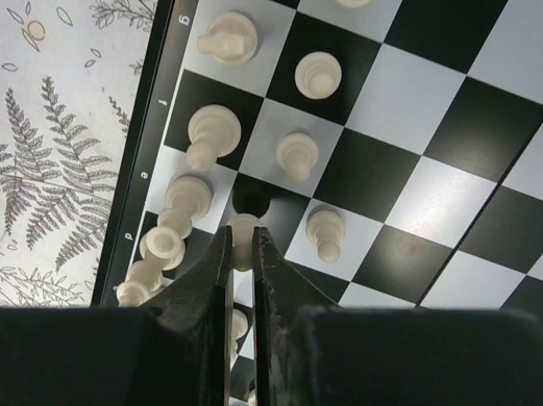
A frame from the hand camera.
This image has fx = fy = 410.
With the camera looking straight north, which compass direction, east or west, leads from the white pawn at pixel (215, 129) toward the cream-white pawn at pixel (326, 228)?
east
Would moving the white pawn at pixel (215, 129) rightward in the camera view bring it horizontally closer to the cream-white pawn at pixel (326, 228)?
yes
